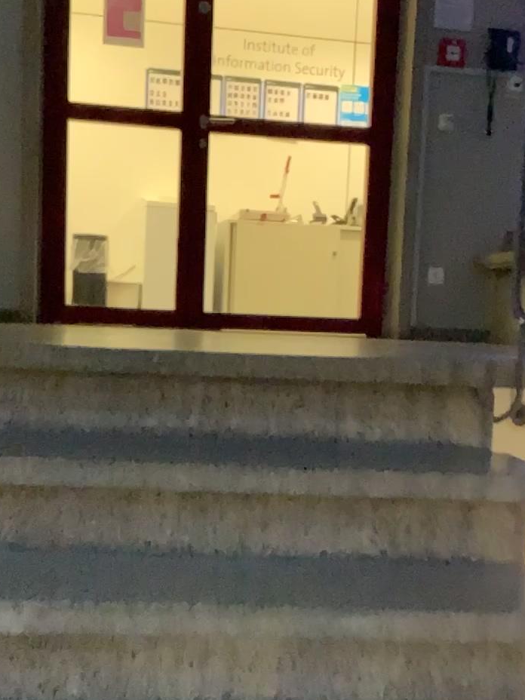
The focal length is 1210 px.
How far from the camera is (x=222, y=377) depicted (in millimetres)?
2324

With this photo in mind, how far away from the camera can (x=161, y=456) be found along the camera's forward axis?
2.04 m

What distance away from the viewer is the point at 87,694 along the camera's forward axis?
1734 millimetres

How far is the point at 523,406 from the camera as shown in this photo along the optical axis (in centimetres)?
240

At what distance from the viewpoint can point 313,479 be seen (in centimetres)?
204

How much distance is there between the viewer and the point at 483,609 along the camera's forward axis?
1818 millimetres

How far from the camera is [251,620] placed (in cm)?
175

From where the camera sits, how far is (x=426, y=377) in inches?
91.8

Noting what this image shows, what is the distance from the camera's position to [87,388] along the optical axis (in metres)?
2.30

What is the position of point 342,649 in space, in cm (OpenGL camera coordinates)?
(12, -44, -176)
